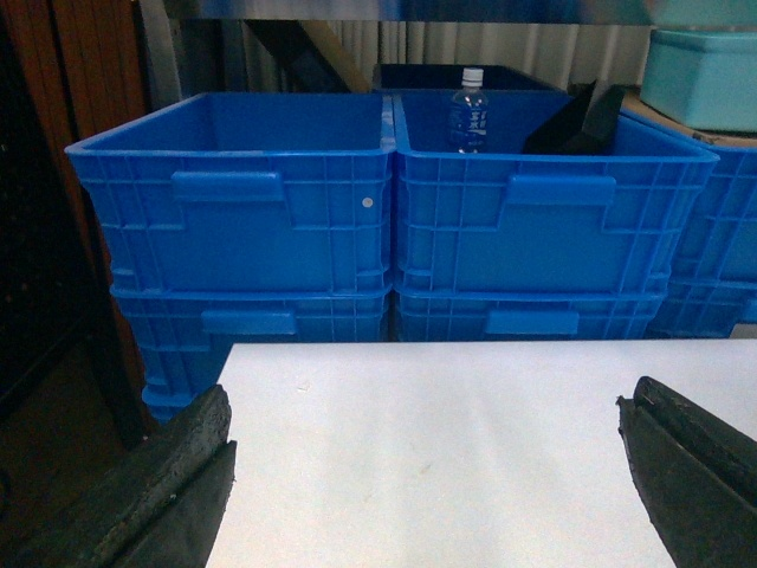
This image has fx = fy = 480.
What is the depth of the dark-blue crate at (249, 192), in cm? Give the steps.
True size ≈ 29.1 cm
Opposite edges: (87, 191), (389, 194)
Size in pixels = √((389 - 87)² + (194 - 191)²) = 302 px
Depth = focal length · true size / size in pixels = 480 · 29.1 / 302 = 46.3 cm
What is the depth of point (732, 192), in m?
0.51
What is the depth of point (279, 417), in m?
0.43
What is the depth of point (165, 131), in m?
0.60
